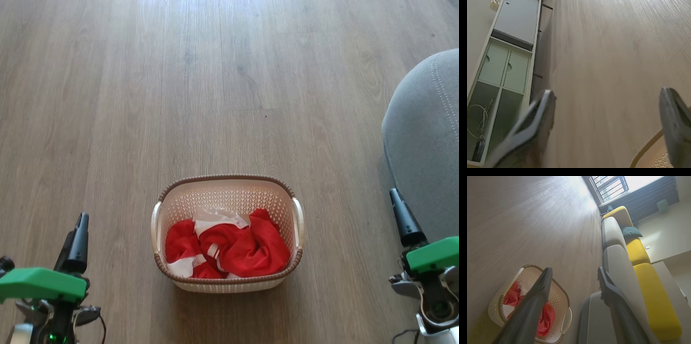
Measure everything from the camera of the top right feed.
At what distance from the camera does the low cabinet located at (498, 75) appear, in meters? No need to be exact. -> 1.74 m
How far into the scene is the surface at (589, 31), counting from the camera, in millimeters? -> 1559 mm
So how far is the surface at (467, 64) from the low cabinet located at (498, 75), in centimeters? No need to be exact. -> 62 cm
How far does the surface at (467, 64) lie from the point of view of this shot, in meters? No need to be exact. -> 2.20 m
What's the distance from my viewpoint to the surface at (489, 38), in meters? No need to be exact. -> 1.95 m
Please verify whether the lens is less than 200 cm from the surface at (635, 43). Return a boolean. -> true
